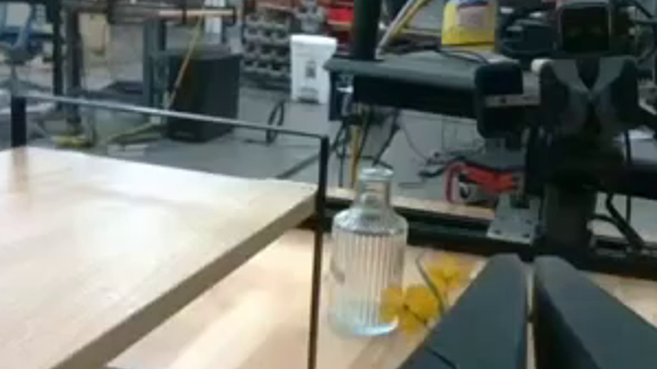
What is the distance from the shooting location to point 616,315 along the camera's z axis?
0.254 ft

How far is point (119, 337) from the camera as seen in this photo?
258mm

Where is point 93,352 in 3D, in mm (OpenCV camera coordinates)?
(-73, 53, 245)

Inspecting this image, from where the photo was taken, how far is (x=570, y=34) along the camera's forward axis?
546mm

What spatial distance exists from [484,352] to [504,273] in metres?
0.03

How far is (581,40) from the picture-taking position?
0.54 meters

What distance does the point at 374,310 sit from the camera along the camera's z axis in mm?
565

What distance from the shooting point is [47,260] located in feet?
1.00

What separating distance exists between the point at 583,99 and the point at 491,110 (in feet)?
0.25

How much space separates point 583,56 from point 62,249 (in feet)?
1.34

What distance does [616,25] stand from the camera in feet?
1.77

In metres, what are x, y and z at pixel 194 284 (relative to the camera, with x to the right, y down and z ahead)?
(-0.053, 0.041, 0.308)

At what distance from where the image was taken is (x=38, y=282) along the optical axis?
28.3 cm

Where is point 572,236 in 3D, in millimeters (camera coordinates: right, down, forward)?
(248, 53, 695)

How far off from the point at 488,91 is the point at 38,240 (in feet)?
1.22

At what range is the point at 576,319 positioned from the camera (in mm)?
79
